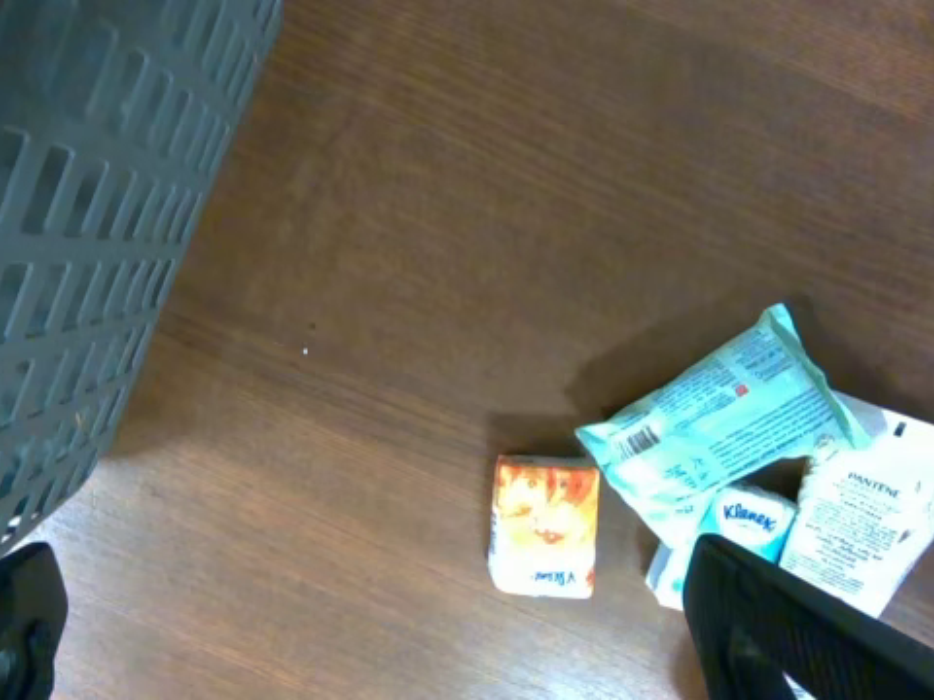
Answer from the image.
Input: Distance of the teal packet near (748, 411) relative to the orange box near (543, 514)? Roughly is fine.
Output: 5 in
Input: the orange box how wide
Roughly is fine.
Output: 2 in
